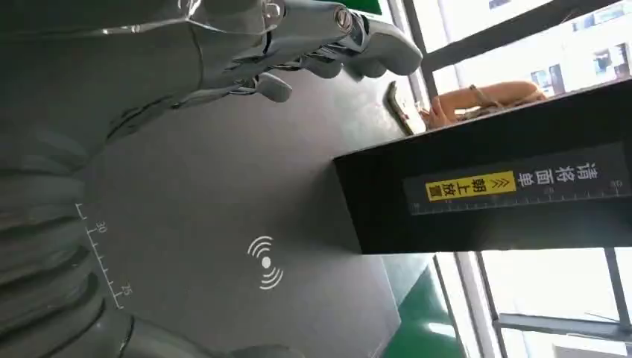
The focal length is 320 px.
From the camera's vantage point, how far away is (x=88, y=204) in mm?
215
